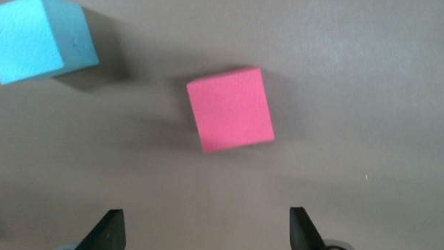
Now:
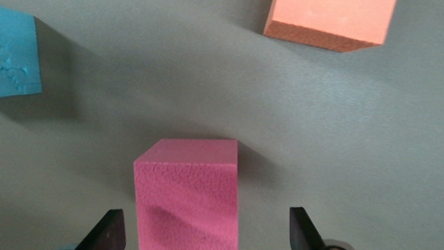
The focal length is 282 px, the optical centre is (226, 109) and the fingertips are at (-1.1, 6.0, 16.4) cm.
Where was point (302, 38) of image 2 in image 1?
out of view
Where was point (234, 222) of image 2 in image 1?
[266, 112]
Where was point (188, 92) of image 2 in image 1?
[211, 37]
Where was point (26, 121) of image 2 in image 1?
[93, 89]
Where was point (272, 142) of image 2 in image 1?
[284, 62]
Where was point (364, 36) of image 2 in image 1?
out of view
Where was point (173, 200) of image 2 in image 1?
[219, 107]
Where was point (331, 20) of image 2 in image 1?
out of view
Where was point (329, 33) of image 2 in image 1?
out of view
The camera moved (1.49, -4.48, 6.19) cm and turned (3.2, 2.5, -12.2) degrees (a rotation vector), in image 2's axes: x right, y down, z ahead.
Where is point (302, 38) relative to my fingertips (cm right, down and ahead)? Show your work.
In image 1: out of view, so can't triangulate
Depth: about 18.2 cm
Right of the camera = (x - centre x) * depth / focal length = (302 - 226) * 18.2 / 282 = 4.9 cm
Down from the camera = (y - centre y) * depth / focal length = (38 - 109) * 18.2 / 282 = -4.6 cm
Offset = (right, down, depth) - fingertips = (4.9, -4.6, 18.2) - (-1.1, 6.0, 16.4) = (6.0, -10.6, 1.8) cm
Would closing now pinch that exact spot? no
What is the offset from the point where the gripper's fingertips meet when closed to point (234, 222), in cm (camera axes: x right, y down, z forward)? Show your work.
In image 1: (266, 112)
Lens distortion: small
With the camera's turn undone = (266, 112) rotated by (-3.2, -2.5, 12.2) degrees = (251, 135)
Disparity in y = 135 - 222 = -87 px
Pixels from centre = 135 - 109 = 26 px
Depth = (focal length * move down - pixels from centre * move ahead) / disparity = (282 * (-4.48) - 26 * 6.19) / (-87) = (-1263.36 - 160.94) / (-87) = -1424.3 / (-87) = 16.4 cm
Right of the camera = (x - centre x) * depth / focal length = (234 - 226) * 16.4 / 282 = 0.5 cm
Down from the camera = (y - centre y) * depth / focal length = (222 - 109) * 16.4 / 282 = 6.6 cm
Offset = (right, down, depth) - fingertips = (0.5, 6.6, 16.4) - (-1.1, 6.0, 16.4) = (1.6, 0.6, 0.0) cm
Would closing now pinch that exact spot? yes
